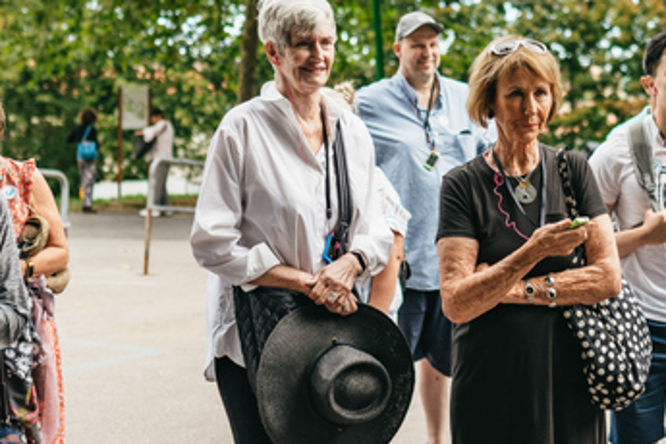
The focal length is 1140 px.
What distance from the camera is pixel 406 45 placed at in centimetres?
573

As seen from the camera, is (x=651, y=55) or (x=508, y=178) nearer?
(x=508, y=178)

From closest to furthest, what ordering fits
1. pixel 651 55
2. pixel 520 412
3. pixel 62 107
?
pixel 520 412
pixel 651 55
pixel 62 107

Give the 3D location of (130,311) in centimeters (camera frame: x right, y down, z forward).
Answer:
(-189, 84, 1096)

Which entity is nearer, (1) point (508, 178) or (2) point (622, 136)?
(1) point (508, 178)

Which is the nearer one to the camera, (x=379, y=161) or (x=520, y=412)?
(x=520, y=412)

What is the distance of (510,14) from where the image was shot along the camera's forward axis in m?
23.2

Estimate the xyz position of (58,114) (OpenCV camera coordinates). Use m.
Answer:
(-7.07, -2.80, 30.11)

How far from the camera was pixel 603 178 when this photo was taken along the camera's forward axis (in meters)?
4.42

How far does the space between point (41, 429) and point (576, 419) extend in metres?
1.92

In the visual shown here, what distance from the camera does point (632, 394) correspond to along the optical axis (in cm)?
313

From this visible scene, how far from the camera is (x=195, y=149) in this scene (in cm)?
2957

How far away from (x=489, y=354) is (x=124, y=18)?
18.6 meters

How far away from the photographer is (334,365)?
3.33m

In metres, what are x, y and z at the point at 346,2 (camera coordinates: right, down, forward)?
(0.25, -3.98, 20.54)

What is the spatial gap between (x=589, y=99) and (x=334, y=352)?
72.5 ft

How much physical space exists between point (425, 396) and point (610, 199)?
177 centimetres

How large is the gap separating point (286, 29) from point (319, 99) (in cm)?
27

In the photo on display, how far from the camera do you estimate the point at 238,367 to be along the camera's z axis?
351 centimetres

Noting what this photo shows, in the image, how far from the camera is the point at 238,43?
23.0 meters

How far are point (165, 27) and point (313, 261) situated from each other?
63.6ft

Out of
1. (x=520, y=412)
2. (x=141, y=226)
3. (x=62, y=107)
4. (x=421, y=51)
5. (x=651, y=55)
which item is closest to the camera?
(x=520, y=412)

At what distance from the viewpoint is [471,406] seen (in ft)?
10.5
